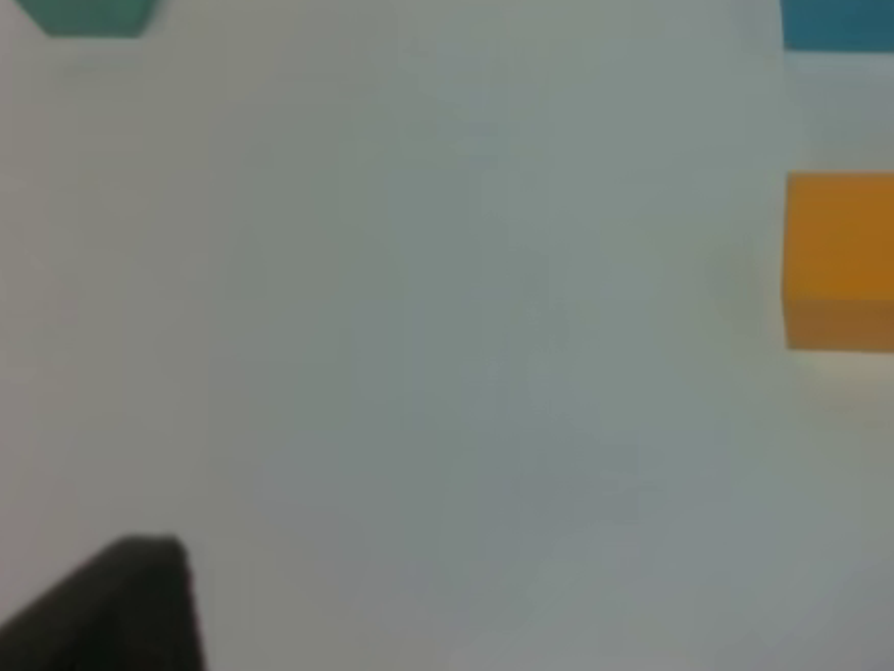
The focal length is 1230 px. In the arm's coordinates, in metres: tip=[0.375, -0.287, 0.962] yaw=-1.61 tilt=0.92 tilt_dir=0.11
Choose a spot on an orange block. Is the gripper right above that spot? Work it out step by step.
Orange block: at (860, 262)
Where the gripper would land: below the image
Gap right in the image ~ 0.034 m
Gap up in the image ~ 0.131 m
Image right, in the arm's axes = (cos(yaw), sin(yaw)) = (cos(-1.61), sin(-1.61)) = (-0.039, -0.999)
Image up, in the arm's axes = (-sin(yaw), cos(yaw)) = (0.999, -0.039)
Move = gap right * image right + gap up * image up = 0.034 * (-0.039, -0.999) + 0.131 * (0.999, -0.039) = (0.130, -0.039) m
Goal = tip + move = (0.375, -0.287) + (0.130, -0.039) = (0.505, -0.326) m
Length of the move = sqrt(0.130**2 + (-0.039)**2) = 0.136 m
Lined up (within 0.02 m)? 0.136 >= 0.02, so no
